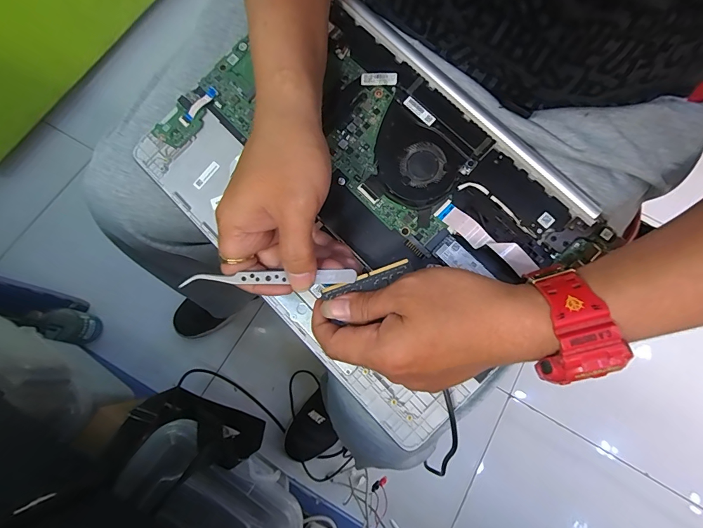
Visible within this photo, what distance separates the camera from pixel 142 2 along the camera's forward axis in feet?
3.28

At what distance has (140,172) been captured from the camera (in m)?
0.33

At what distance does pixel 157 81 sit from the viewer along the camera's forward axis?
0.36m

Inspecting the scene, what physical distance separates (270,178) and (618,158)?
0.27 m

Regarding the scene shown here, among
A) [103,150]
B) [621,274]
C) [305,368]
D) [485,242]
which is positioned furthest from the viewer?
[305,368]

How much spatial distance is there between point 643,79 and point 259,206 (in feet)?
0.95

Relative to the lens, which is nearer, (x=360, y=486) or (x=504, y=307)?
(x=504, y=307)

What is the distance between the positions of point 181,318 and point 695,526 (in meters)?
1.24

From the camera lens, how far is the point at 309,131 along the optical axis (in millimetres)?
232

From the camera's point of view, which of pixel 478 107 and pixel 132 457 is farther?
pixel 132 457

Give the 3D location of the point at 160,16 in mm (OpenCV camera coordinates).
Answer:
(-550, -713, 1057)

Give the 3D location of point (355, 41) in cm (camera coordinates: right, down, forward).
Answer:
(0.4, -19.3, 31.8)

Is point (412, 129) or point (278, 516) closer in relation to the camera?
point (412, 129)

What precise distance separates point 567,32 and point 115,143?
378 mm

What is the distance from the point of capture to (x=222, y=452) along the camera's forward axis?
1.525 ft

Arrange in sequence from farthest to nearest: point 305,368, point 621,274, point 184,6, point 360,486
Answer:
point 184,6 > point 305,368 > point 360,486 > point 621,274

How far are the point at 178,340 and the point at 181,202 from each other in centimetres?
65.4

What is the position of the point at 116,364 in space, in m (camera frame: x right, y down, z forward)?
(-0.519, 0.222, 0.809)

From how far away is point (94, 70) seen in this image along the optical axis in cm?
98.1

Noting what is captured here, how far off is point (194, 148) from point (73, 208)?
928mm

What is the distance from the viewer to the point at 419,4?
0.914ft

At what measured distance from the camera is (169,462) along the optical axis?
479 millimetres

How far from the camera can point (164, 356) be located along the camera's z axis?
84.8 centimetres
